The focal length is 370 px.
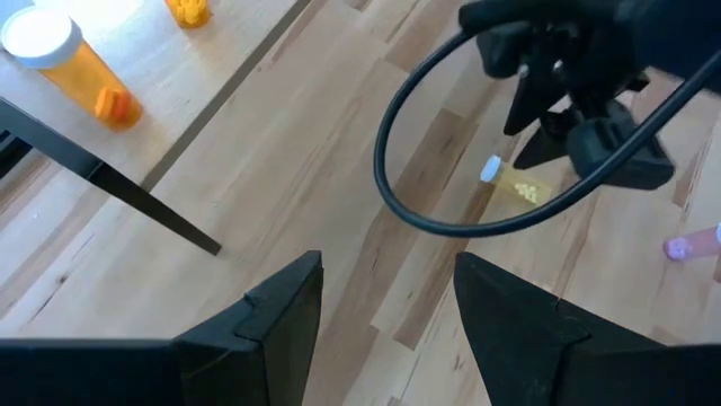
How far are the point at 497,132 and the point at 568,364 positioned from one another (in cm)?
36.0

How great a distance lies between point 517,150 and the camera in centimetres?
37.9

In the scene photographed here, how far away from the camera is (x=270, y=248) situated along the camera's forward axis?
335 mm

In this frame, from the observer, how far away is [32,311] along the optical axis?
0.307 meters

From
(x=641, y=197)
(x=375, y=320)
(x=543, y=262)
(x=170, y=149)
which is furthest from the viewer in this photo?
(x=641, y=197)

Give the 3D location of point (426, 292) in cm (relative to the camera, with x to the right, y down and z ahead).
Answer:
(5.8, 7.9, 33.2)

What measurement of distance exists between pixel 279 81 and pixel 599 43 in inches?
11.49

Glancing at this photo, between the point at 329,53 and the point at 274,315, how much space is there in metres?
0.385

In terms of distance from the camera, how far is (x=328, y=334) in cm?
31.7

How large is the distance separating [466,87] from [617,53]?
0.209 m

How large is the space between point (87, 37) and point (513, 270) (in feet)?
1.212

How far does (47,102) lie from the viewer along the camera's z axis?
204 mm

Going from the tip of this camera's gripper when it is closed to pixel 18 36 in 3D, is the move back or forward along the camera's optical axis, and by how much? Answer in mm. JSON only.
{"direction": "forward", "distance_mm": 37}

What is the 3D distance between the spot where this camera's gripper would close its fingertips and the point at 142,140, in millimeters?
170

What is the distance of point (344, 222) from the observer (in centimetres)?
34.6

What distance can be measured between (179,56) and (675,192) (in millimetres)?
469

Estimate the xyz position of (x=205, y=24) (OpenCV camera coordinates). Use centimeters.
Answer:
(-9.8, -11.3, 22.6)

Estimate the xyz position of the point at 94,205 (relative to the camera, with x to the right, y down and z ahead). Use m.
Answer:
(-0.250, 0.000, 0.336)

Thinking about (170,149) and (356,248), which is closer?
(170,149)

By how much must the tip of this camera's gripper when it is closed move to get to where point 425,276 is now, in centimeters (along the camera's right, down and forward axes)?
(4.8, 4.6, 22.7)

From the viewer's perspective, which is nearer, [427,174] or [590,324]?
[590,324]

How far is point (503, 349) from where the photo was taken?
0.078 m

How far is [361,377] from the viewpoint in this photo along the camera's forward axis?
30.9 centimetres

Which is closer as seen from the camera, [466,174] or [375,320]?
[375,320]

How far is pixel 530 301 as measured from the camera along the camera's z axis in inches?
2.86

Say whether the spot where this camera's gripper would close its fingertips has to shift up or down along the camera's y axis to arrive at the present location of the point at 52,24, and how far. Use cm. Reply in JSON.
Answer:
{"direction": "up", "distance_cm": 9.4}

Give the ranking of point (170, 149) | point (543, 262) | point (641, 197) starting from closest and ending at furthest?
1. point (170, 149)
2. point (543, 262)
3. point (641, 197)
